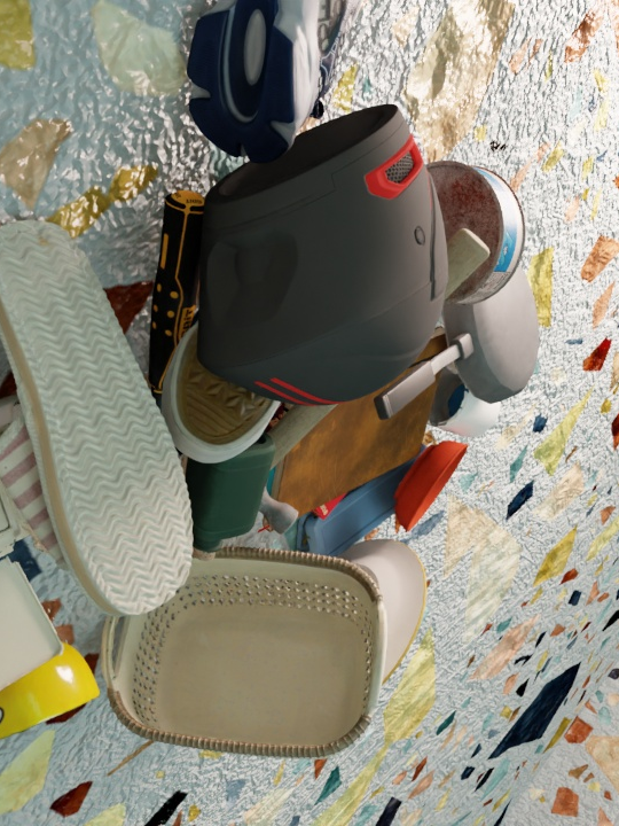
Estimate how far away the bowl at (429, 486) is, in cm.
119.6
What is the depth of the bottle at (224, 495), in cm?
90.1
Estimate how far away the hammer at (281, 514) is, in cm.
88.6
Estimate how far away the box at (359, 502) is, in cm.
121.4
